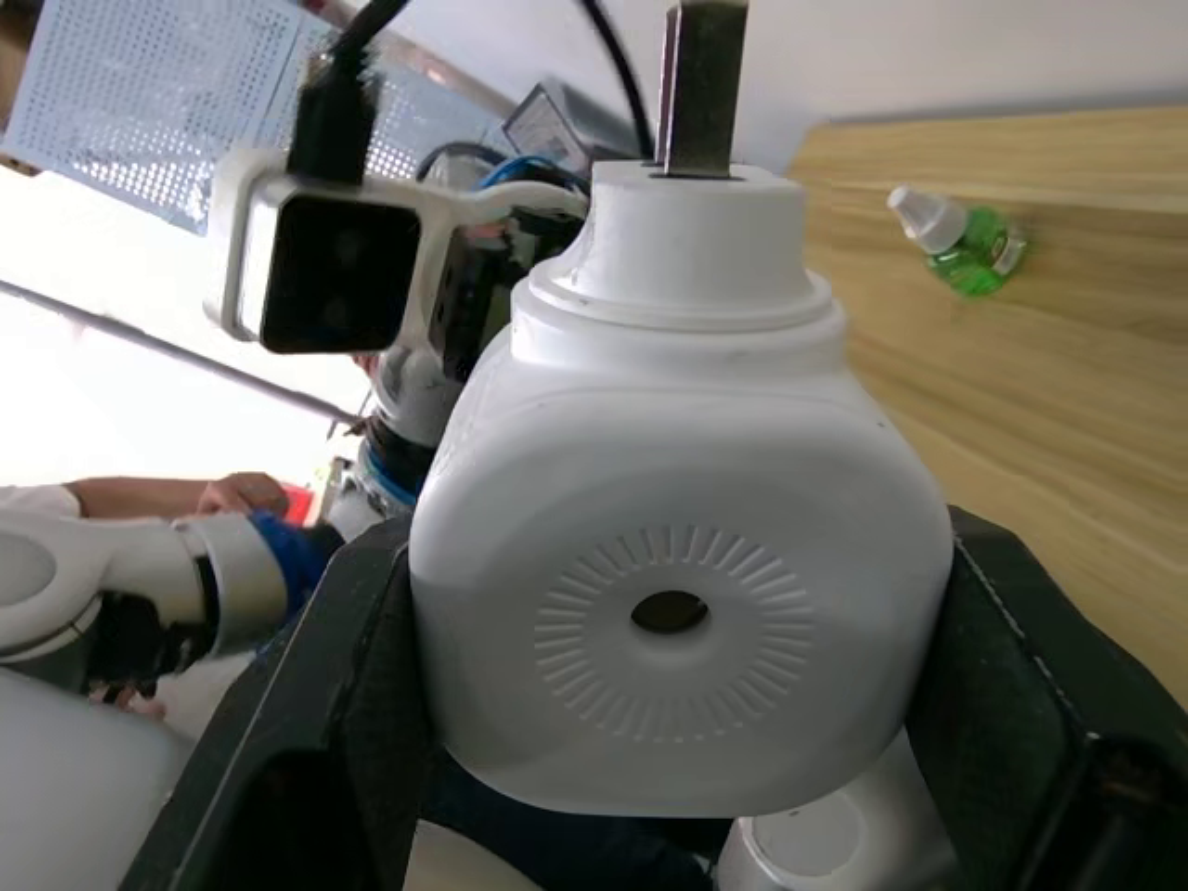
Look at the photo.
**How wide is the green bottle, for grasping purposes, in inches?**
approximately 1.5 in

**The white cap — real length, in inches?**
approximately 1.8 in

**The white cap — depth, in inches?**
approximately 15.4 in

